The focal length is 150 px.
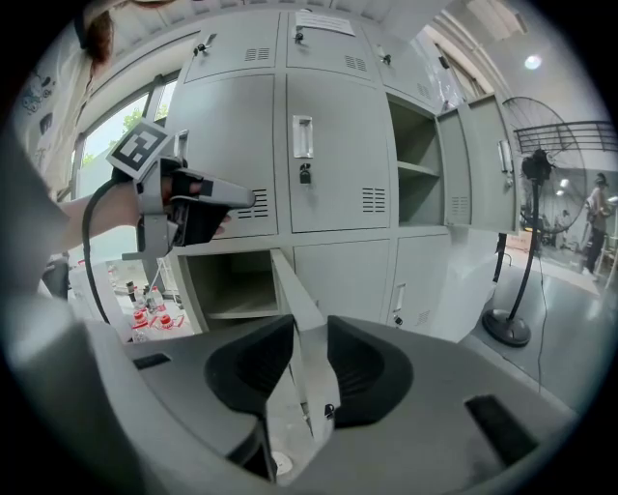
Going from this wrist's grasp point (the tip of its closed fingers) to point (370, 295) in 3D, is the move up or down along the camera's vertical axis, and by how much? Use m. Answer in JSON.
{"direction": "down", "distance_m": 0.098}

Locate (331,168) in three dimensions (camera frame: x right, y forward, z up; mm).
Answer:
(49, 308, 171)

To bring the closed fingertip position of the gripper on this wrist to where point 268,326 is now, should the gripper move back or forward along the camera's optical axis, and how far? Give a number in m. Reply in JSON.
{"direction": "back", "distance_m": 0.022}

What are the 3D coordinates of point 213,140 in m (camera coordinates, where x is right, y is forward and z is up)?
(-0.217, 0.250, 0.232)

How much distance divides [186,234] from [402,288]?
54.9cm

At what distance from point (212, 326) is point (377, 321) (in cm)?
53.4

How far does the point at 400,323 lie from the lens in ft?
1.33

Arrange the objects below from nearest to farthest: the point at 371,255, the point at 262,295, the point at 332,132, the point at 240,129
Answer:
the point at 240,129, the point at 332,132, the point at 371,255, the point at 262,295

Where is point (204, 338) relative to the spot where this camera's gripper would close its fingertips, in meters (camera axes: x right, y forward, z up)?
(-0.048, -0.050, 0.004)

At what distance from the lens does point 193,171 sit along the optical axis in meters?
0.13

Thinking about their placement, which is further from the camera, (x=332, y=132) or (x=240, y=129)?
(x=332, y=132)

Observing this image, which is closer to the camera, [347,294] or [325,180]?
[325,180]

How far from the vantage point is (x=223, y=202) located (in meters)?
0.16

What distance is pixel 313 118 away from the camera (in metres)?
0.28

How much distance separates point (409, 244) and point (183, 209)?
0.52m

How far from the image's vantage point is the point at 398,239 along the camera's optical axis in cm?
37.4

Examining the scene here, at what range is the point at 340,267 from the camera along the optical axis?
0.36 meters

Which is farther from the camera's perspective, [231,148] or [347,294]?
[347,294]

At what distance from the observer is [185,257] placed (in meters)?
0.31

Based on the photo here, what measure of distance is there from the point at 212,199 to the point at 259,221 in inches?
6.18

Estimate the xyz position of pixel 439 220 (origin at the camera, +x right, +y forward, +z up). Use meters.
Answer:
(0.513, 0.459, 0.089)

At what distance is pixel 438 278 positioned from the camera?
0.44 meters

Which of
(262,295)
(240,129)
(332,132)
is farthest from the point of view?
(262,295)

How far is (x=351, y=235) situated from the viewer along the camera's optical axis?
347 mm

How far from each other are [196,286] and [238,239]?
8.45 inches

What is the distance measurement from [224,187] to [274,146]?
190 mm

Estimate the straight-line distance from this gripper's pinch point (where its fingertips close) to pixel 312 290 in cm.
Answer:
26.0
